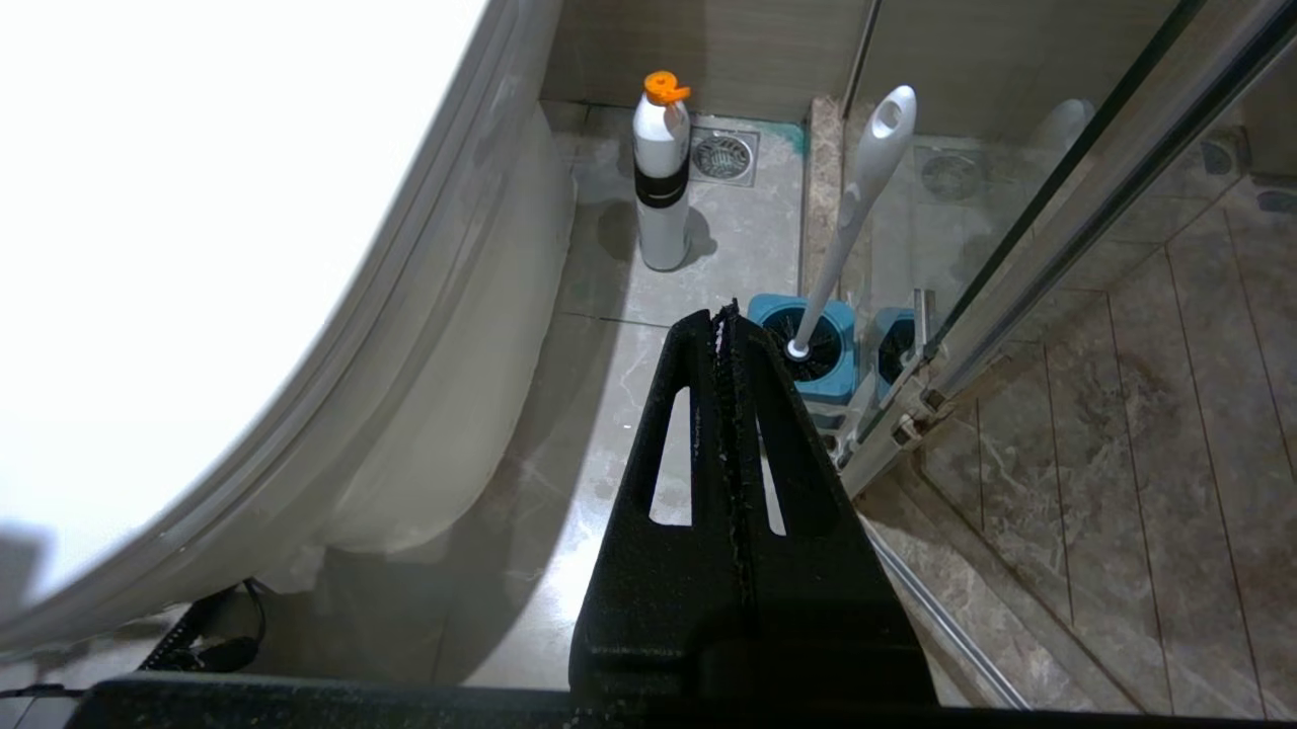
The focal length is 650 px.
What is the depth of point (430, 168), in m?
0.38
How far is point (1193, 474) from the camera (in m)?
0.68
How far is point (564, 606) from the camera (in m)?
0.66
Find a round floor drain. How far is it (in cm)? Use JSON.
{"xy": [722, 155], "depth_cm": 89.3}
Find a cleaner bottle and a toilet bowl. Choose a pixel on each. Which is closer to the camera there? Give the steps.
Cleaner bottle: at (660, 112), depth ≈ 61.3 cm
Toilet bowl: at (286, 180), depth ≈ 35.6 cm
Depths: 35.6 < 61.3
Closer to the camera: toilet bowl
